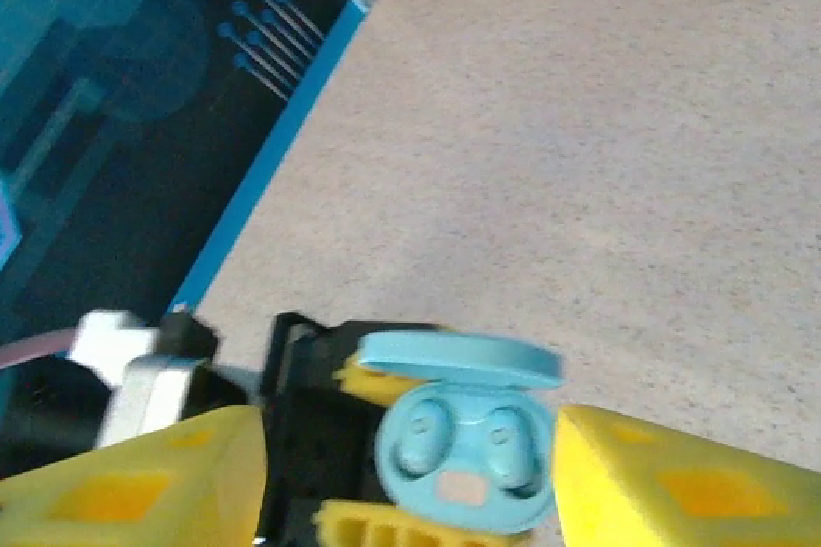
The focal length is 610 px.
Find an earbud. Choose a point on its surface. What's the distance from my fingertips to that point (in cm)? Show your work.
Where the fingertips would meet: pixel (407, 437), depth ≈ 9.3 cm
Earbud: pixel (424, 441), depth ≈ 18.5 cm
Ahead = object depth - fingertip depth = 18.5 - 9.3 = 9.2 cm
Right of the fingertips ≈ 0.7 cm
Down from the fingertips ≈ 3.6 cm
Straight-line distance = √(ahead² + right² + down²) = √(9.2² + 0.7² + 3.6²) = 9.9 cm
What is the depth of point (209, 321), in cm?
74.2
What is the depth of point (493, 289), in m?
0.535
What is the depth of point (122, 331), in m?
0.193
